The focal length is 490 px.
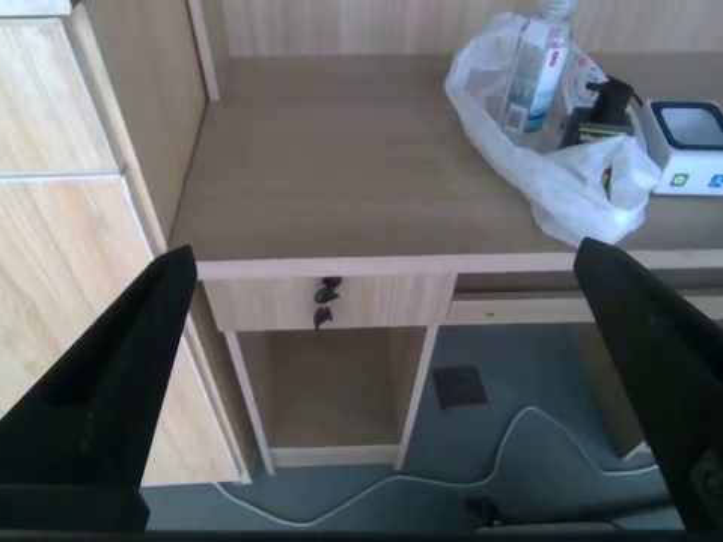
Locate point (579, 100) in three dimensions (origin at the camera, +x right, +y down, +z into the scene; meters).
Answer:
(0.277, -0.218, 0.648)

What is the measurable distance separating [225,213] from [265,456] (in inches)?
21.77

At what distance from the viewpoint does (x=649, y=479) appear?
3.479ft

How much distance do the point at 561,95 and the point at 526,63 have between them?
0.12 meters

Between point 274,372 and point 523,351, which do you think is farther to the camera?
point 523,351

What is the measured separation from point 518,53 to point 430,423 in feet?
2.59

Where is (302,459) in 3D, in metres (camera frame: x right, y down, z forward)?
(-0.122, 0.386, 0.989)

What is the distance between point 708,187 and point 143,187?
63.6 centimetres

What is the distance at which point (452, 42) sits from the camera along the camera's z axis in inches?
31.83

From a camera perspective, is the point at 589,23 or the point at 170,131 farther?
the point at 589,23

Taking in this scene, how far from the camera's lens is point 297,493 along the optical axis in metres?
0.99

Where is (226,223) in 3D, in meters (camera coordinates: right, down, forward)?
(-0.151, -0.052, 0.544)

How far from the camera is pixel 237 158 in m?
0.62

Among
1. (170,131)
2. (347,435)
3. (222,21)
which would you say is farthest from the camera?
(347,435)

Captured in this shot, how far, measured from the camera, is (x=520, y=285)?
2.080 ft

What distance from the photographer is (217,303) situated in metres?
0.57

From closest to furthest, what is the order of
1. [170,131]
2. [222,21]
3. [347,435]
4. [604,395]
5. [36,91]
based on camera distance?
[36,91]
[170,131]
[222,21]
[347,435]
[604,395]

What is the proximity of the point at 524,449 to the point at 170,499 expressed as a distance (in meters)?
0.75

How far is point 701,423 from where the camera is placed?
0.285 ft

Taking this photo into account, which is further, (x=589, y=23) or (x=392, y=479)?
(x=392, y=479)

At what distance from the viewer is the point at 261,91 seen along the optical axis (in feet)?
2.37

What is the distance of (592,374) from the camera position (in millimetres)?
1176

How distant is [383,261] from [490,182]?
0.19 m
